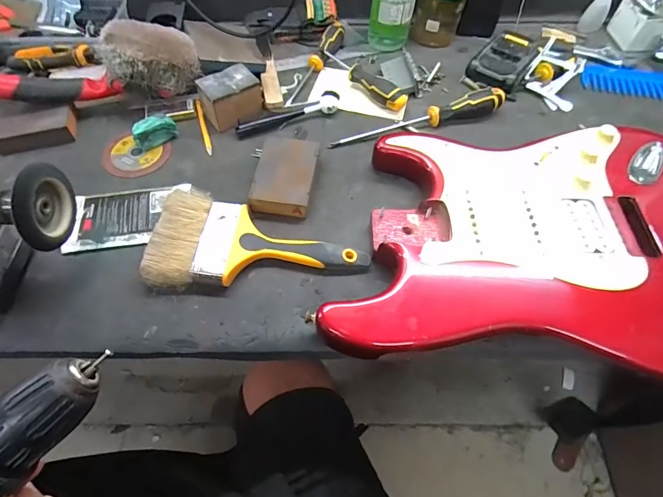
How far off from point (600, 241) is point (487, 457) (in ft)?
2.708

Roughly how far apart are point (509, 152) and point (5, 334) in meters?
0.590

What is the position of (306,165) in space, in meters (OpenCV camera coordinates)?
(-0.031, -0.100, 0.470)

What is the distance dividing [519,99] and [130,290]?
59.0 centimetres

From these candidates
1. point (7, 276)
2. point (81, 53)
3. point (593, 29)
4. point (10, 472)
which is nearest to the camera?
point (10, 472)

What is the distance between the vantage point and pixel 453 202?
429 mm

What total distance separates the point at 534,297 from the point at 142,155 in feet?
1.606

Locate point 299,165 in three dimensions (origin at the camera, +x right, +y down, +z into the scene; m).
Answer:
(-0.040, -0.100, 0.469)

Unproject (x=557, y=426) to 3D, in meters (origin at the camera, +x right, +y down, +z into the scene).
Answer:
(0.592, 0.469, 1.072)

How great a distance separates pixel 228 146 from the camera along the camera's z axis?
20.75 inches

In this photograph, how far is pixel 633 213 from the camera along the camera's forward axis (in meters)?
0.441

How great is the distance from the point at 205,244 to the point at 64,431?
0.793 feet

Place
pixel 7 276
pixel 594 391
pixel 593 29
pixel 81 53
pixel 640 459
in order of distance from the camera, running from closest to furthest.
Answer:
1. pixel 7 276
2. pixel 81 53
3. pixel 593 29
4. pixel 640 459
5. pixel 594 391

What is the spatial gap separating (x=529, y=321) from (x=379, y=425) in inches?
31.81

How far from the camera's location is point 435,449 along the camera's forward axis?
41.22 inches

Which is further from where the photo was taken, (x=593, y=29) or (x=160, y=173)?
(x=593, y=29)

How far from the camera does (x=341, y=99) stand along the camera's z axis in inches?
22.17

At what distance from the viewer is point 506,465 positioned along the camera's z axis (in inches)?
40.03

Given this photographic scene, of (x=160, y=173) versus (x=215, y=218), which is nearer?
(x=215, y=218)

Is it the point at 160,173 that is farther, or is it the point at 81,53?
the point at 81,53

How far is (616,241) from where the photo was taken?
1.350ft

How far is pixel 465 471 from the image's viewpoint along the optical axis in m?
1.021

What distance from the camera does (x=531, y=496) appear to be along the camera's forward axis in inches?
39.04
